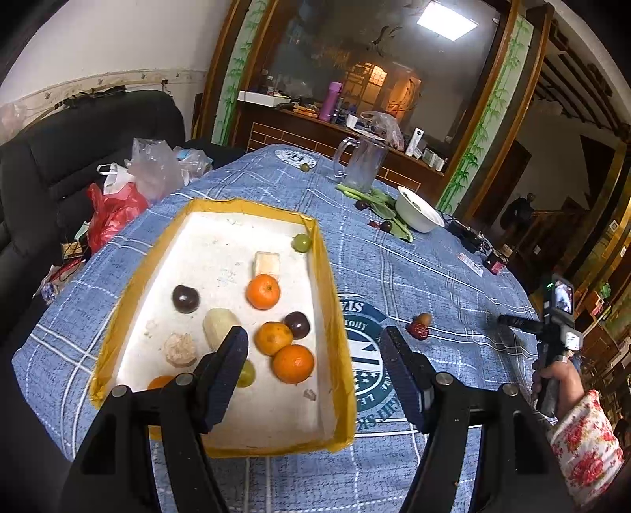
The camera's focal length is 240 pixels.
Verify: width of the orange at pixel 292,364 > 60mm? Write 1 for yes and 0 for no.
0

Estimate, in the real 3D scene, the distance from the orange at pixel 292,364 to the white bowl at pixel 417,212. Report lengths in mm.
Roughly 459mm in a straight line.

How far is the white bowl from me, looking through this camera in mm?
Approximately 511mm.

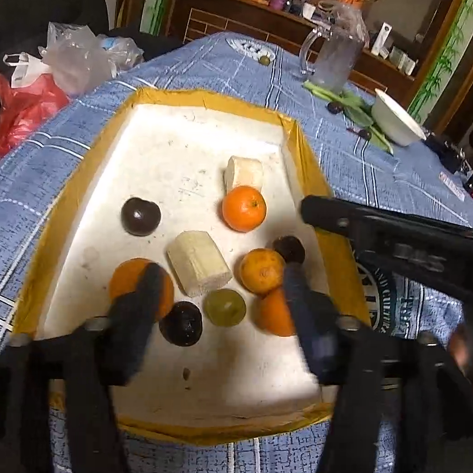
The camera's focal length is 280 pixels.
Estimate, in the real 3D scene, the distance from the orange at pixel 243,206 to the white bowl at pixel 397,124. Report lengths in mm.
Roughly 426mm in a straight line.

How far is the orange at pixel 243,206 from me, looking through this camera in mm?
Approximately 212mm.

